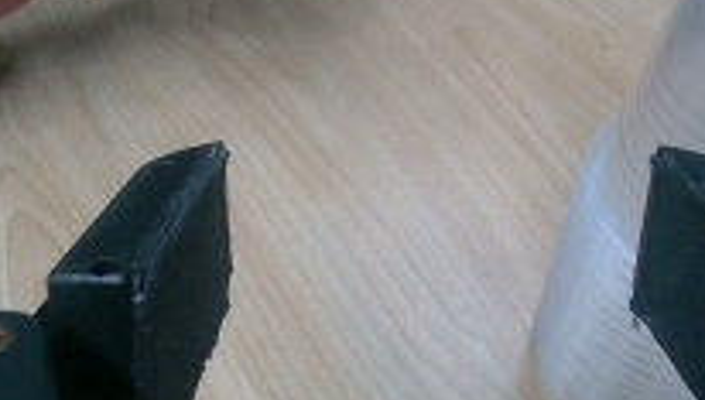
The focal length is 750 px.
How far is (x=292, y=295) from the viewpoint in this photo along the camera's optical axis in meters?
0.280

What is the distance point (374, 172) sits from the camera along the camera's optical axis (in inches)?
12.50

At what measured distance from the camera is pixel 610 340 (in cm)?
20.3

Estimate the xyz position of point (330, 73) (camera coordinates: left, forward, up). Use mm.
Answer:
(11, 358, 62)

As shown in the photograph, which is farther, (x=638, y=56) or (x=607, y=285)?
(x=638, y=56)

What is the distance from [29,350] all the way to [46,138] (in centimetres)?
29.2

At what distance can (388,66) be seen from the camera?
361 mm

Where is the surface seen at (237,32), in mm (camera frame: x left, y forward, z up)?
(59, 380, 87)

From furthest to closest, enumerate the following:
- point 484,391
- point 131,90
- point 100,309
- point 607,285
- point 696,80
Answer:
point 131,90 > point 484,391 > point 607,285 > point 696,80 > point 100,309

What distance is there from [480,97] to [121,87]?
171mm

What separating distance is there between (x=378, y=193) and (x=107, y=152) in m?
0.121

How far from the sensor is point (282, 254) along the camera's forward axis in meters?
0.292

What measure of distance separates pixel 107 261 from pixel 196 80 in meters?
0.298

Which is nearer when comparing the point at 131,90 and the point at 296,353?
the point at 296,353

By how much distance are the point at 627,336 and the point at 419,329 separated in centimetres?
8.9

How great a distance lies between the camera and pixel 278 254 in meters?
0.292

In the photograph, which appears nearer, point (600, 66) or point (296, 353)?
point (296, 353)

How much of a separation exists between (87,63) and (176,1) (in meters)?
0.062

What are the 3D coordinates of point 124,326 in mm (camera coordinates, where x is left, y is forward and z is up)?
(21, 70, -12)

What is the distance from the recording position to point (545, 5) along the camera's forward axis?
0.390 metres

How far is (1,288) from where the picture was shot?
0.284 metres

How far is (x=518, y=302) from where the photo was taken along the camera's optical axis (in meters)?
0.276

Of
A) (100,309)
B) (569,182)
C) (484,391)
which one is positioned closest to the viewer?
(100,309)
